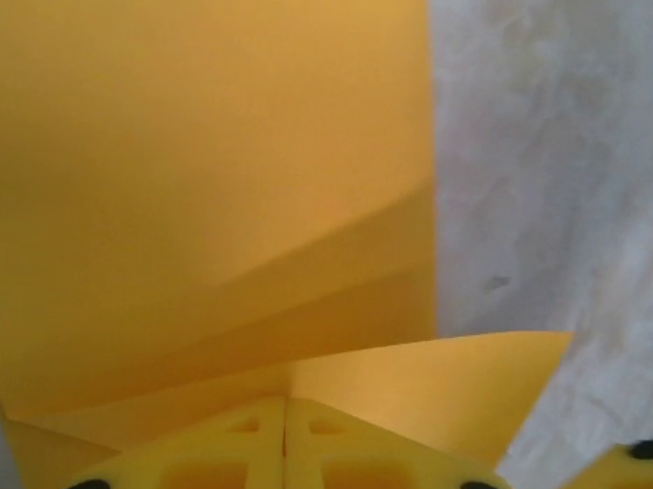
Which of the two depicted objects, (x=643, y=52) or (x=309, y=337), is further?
(x=643, y=52)

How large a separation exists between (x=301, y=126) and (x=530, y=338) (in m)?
0.124

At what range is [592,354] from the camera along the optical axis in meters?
0.233

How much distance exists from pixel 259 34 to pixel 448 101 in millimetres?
55

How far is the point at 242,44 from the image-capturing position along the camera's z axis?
8.8cm

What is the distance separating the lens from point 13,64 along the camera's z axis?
2.54 inches

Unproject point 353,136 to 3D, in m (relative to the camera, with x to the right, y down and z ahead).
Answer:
(0.005, -0.022, 0.112)

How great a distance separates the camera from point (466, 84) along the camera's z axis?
0.132 metres

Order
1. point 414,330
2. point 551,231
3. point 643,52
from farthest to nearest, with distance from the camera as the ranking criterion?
point 643,52 > point 551,231 > point 414,330

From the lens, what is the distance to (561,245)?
189mm

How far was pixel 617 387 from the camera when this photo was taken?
268mm

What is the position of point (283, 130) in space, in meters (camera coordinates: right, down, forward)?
(-0.008, -0.021, 0.099)

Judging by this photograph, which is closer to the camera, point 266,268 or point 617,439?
point 266,268

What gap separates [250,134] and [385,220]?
0.136 ft

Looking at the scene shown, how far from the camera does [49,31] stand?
0.218 feet

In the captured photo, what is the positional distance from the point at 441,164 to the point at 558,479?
0.174 metres

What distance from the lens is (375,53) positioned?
0.109m

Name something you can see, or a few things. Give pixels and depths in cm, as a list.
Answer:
- flat paper (179, 94): 8.2 cm
